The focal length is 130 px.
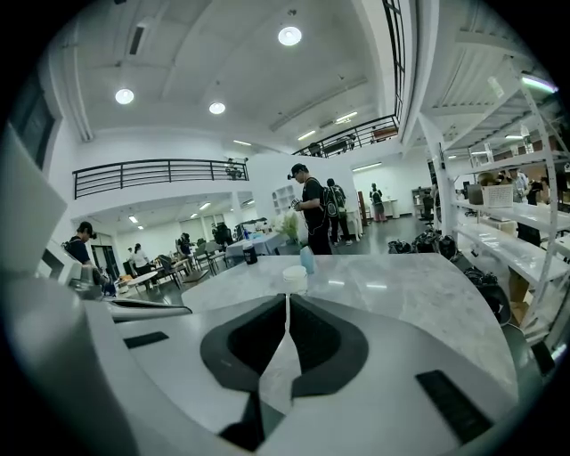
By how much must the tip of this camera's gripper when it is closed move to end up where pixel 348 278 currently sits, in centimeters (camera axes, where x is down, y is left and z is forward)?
(13.1, -23.5, 36.3)

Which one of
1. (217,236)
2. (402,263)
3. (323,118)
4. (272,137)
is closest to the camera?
(402,263)

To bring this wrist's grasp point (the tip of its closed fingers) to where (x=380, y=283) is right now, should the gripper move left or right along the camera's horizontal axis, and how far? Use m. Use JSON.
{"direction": "right", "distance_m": 0.312}

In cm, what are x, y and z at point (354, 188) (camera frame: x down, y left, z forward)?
(-110.0, -173.6, 327.2)

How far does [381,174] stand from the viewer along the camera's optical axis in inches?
162.49

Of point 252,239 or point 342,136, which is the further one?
point 342,136

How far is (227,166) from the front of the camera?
4.66m

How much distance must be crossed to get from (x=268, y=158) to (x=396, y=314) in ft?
16.77

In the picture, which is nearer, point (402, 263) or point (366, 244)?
point (402, 263)

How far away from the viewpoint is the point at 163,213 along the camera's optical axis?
3.62 meters

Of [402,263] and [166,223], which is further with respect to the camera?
[166,223]

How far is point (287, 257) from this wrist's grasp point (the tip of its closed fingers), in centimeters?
78.3

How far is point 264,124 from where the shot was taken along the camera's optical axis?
5.42 meters

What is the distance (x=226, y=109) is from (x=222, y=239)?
4646mm

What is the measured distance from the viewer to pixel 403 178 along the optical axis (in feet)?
12.24

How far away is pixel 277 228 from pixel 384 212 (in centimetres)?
495.3

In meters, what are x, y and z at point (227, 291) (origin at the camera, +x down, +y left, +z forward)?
(0.287, 0.282, 0.562)

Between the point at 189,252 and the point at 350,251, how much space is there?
4.48m

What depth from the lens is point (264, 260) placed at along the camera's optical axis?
931mm

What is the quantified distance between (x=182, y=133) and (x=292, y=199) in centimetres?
454.9

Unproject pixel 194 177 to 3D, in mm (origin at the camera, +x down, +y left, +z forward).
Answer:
(-1706, 3058, 3713)

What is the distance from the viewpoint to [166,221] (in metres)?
3.83

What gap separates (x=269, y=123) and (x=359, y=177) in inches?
191.38

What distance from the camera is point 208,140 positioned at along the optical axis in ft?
13.39

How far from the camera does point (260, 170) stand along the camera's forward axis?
15.366 ft

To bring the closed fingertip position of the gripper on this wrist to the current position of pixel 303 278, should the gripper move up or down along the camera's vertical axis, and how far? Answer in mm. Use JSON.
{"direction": "down", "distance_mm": 90}

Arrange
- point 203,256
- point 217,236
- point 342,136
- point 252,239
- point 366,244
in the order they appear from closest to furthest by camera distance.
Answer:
point 252,239, point 366,244, point 203,256, point 217,236, point 342,136
